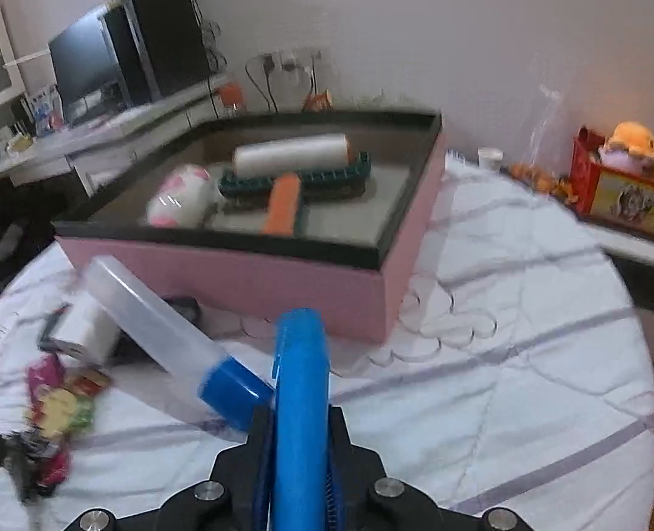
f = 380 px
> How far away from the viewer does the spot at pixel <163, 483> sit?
About 0.133 m from the camera.
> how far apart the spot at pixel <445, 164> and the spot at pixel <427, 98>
Best guess: 0.826 m.
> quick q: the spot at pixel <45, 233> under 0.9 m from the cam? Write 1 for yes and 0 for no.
0
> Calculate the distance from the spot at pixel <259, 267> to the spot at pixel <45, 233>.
Roughly 1.608 m.
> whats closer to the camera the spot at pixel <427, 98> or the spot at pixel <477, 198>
Looks like the spot at pixel <477, 198>.
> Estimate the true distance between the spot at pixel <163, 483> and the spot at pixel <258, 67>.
That's roughly 1.283 m.
